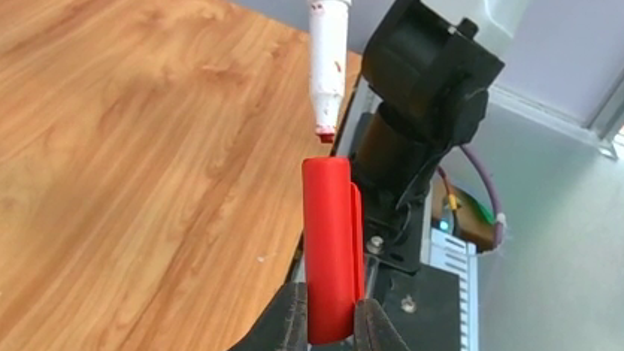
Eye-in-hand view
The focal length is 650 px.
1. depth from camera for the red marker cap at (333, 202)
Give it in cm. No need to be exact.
About 14 cm
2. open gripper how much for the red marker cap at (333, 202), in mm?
About 13 mm
